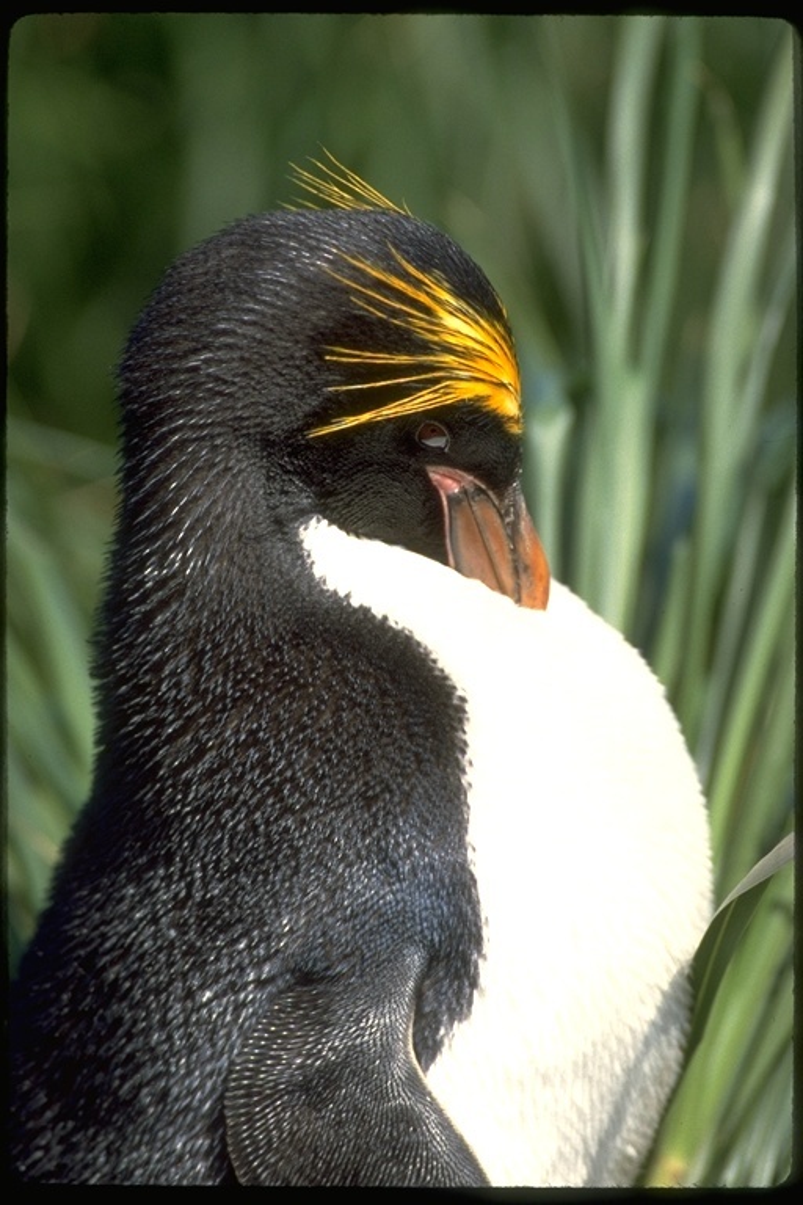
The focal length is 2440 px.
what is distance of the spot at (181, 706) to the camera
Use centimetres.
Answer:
83.4 centimetres
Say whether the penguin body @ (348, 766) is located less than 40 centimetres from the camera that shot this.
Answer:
no
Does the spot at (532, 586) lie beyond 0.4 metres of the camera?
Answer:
yes
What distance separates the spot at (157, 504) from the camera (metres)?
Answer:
0.833 metres
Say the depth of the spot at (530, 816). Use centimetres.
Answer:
83.3 centimetres
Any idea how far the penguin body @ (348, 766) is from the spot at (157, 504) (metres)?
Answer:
0.111 metres
